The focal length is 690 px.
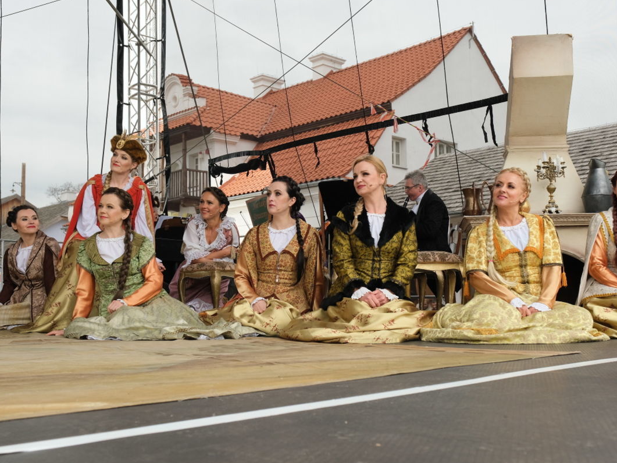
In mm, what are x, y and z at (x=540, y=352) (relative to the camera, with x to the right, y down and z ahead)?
(1070, 556, 3138)

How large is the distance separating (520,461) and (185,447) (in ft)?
1.99

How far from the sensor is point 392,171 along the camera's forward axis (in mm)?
16421

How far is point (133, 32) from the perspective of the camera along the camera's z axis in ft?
33.0

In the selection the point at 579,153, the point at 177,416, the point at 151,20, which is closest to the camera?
the point at 177,416

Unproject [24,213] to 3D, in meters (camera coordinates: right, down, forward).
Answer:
(-2.56, -0.16, 6.24)

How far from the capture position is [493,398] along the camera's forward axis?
1.81 meters

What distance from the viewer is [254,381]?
216 centimetres

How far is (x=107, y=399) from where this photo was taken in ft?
5.88

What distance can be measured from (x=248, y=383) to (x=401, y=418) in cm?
69

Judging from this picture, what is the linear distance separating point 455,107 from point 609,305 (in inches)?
173

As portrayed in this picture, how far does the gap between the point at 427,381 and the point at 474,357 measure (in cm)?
82

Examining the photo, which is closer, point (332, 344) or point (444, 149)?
point (332, 344)

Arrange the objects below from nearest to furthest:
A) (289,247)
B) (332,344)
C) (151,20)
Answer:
(332,344), (289,247), (151,20)

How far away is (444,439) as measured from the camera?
1346 mm

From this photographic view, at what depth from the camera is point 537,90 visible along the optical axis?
21.6ft

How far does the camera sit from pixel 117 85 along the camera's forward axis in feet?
33.5

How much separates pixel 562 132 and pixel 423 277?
2.17 m

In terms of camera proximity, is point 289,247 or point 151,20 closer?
point 289,247

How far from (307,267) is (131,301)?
1.33 metres

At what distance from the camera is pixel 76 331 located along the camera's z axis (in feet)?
15.0

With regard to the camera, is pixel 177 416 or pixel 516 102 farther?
pixel 516 102

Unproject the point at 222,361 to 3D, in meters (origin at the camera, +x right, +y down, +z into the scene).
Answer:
(-0.36, 0.54, 2.85)
